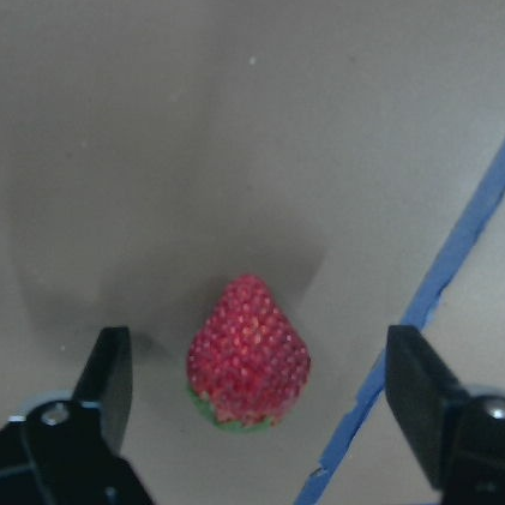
gripper aperture needed for the strawberry? No need to be exact.
That'd be about 29 mm.
Tell me how far into the scene the strawberry sits, measured from the camera. No need to be exact.
Somewhere near 138 mm.
